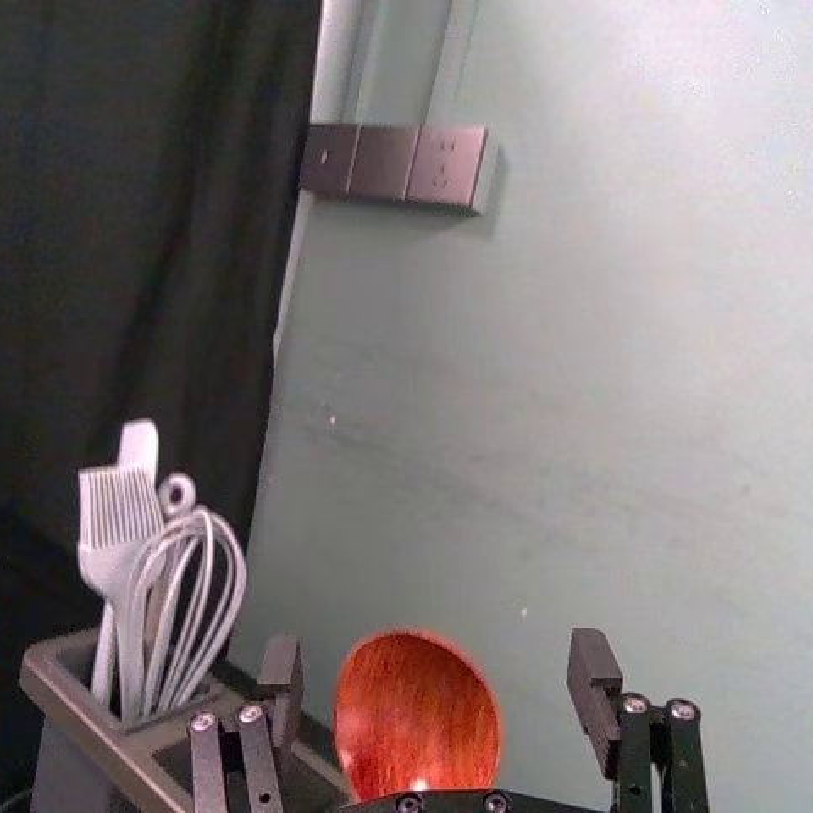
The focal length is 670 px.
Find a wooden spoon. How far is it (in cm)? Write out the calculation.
Pixel: (415, 710)
Edge pixels: (334, 720), (496, 702)
Size in the image = √((496 − 334)² + (720 − 702)²) = 163 px
Actual size ≈ 5.8 cm
Distance = focal length × actual size / size in the image = 670 × 5.8 / 163 = 23.8 cm
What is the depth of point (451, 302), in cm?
80.8
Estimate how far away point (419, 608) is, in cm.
84.0
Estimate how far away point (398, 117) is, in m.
0.832
